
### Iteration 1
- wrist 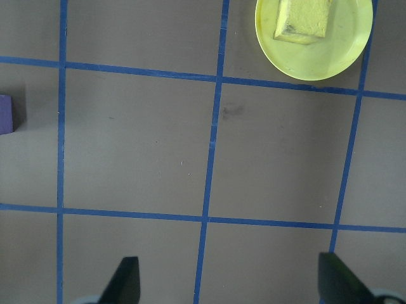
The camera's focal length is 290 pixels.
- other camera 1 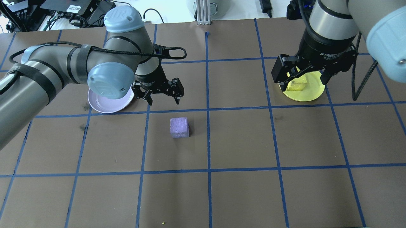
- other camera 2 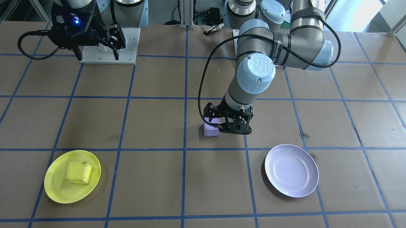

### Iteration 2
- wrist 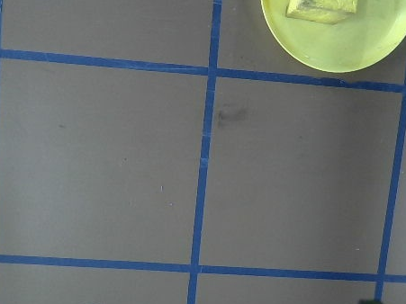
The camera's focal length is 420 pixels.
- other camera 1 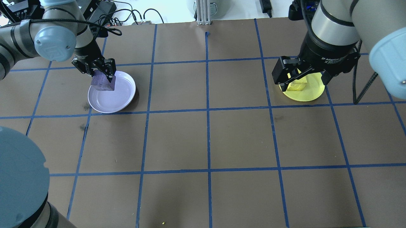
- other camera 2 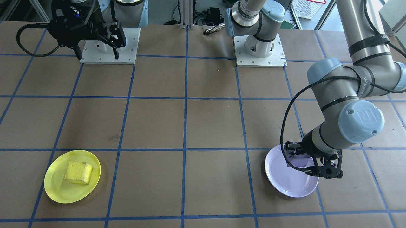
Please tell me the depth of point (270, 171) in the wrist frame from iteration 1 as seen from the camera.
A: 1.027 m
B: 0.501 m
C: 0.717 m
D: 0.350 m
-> B
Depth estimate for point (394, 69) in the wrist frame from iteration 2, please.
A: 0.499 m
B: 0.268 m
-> A
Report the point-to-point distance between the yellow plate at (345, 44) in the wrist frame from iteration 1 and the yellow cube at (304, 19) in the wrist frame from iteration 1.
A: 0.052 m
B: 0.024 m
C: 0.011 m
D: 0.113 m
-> D
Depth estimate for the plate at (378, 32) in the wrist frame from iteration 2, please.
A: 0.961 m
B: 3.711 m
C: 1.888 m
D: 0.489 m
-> D
